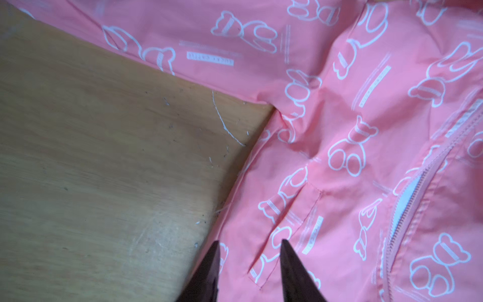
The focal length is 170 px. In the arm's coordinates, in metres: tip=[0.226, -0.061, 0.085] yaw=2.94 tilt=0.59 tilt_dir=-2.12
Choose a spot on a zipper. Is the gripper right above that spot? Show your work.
Zipper: pixel (408, 209)
Going straight down, the gripper lands at: (227, 211)
Offset right in the picture ≈ 0.220 m
Offset up in the picture ≈ -0.009 m
Picture right, in the arm's axes = (cos(yaw), sin(yaw)) = (cos(2.94), sin(2.94)) = (-0.980, 0.200)
Picture up, in the arm's axes = (-sin(yaw), cos(yaw)) = (-0.200, -0.980)
Move = offset right × picture right + offset up × picture up = 0.220 × (-0.980, 0.200) + (-0.009) × (-0.200, -0.980) = (-0.214, 0.053) m
New position = tip + move = (0.226, -0.061) + (-0.214, 0.053) = (0.012, -0.008) m
Length of the move = √((-0.214)² + 0.053²) = 0.220 m
Lined up (within 0.02 m)? 0.220 ≥ 0.02, so no
